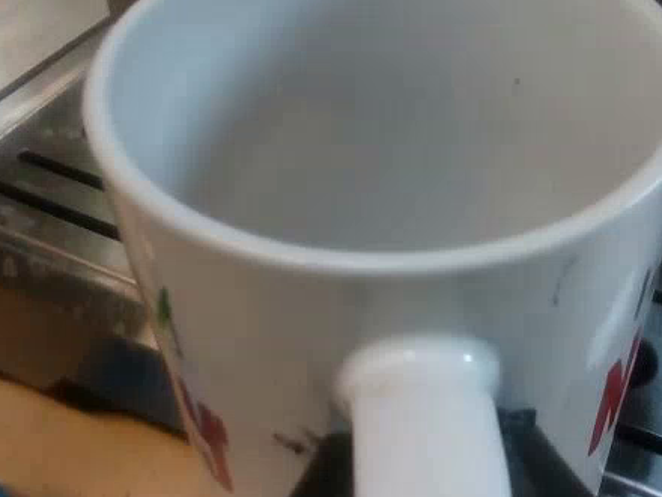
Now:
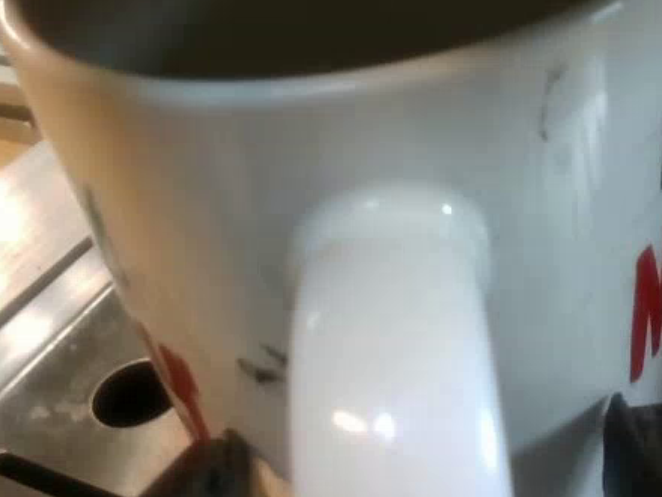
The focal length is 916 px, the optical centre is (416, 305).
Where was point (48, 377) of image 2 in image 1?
[53, 113]
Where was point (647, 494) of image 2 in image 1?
on the gripper
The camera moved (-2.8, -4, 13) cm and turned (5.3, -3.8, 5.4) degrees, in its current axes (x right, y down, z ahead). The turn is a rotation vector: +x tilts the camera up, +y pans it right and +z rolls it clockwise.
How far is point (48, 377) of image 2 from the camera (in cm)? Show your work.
Same point in image 1: (53, 113)
Lens distortion: small
With the camera's turn undone = (53, 113) rotated by (-5.3, 3.8, -5.4) degrees = (114, 234)
Parallax in y = 234 - 377 = -143 px
Pixels from centre = 234 - 305 = -71 px
Depth = (focal length × move down - pixels from centre × move ahead) / parallax = (916 × (-4) - (-71) × 13) / (-143) = (-3664 - (-923)) / (-143) = -2741 / (-143) = 19.2 cm
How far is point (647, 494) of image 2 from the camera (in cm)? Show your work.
Same point in image 1: it moves with the camera, so can't triangulate
Depth by eye ≈ 10.6 cm
